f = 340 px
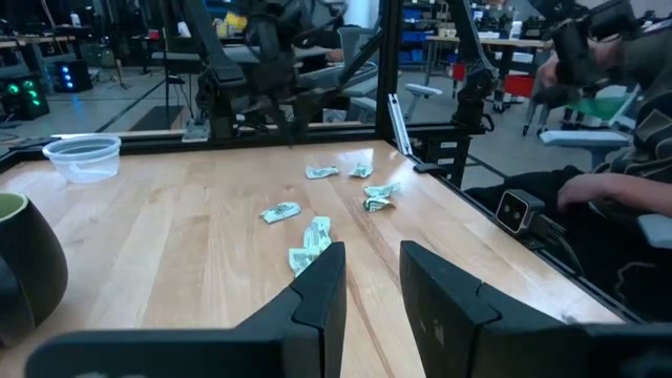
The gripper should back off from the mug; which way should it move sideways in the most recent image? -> Right.
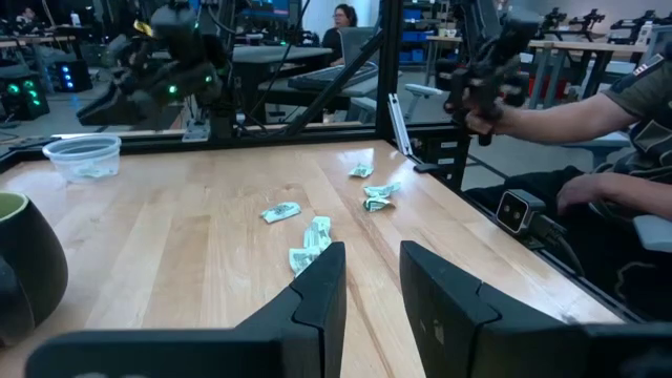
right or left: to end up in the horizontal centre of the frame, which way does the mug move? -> Right.
